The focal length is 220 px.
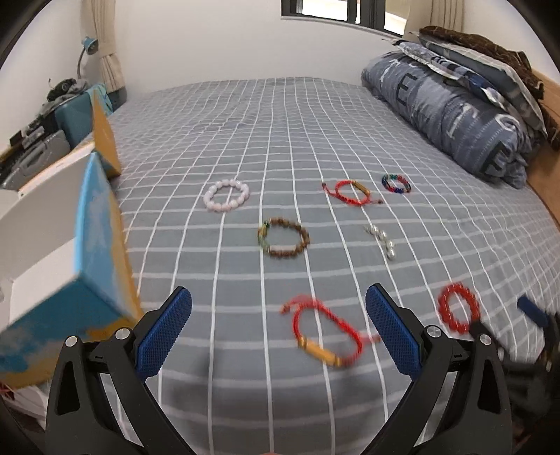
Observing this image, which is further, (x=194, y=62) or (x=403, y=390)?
(x=194, y=62)

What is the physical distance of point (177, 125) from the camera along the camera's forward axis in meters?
0.619

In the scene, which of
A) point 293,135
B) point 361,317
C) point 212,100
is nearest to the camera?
point 361,317

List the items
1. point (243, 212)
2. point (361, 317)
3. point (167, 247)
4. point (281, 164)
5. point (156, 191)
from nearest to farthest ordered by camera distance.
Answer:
1. point (361, 317)
2. point (167, 247)
3. point (243, 212)
4. point (156, 191)
5. point (281, 164)

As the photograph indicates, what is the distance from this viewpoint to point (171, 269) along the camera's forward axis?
224 millimetres

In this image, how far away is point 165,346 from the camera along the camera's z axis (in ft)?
0.243

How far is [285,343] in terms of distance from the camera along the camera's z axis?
0.171m

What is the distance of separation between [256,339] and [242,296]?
0.047m

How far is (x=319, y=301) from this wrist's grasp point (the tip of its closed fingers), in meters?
0.091

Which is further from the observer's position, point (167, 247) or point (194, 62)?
point (194, 62)

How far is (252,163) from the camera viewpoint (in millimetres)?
402

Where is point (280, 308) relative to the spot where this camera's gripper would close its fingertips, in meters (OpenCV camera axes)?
(0.002, 0.041, 0.066)

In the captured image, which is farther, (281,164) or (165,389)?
(281,164)

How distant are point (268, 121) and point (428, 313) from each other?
638 millimetres

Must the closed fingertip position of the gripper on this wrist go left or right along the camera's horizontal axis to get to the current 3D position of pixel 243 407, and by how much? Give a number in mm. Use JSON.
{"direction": "left", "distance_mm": 28}

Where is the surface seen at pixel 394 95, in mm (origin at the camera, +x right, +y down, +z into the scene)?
(504, -581, 699)

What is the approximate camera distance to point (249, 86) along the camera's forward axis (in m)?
0.880

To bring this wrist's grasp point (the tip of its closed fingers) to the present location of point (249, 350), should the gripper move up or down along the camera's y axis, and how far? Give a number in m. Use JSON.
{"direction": "down", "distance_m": 0.070}

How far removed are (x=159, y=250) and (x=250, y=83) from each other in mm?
1013

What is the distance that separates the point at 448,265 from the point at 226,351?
297mm

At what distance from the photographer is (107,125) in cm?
30.3

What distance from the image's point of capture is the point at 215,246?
0.249 metres

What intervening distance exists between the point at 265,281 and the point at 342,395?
13.6 cm

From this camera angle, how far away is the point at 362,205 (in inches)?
12.15

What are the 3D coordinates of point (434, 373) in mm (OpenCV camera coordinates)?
(49, 45, 42)

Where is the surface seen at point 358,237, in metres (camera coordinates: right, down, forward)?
(0.103, 0.009, 0.263)

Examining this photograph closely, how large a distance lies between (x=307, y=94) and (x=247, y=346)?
97.3 cm
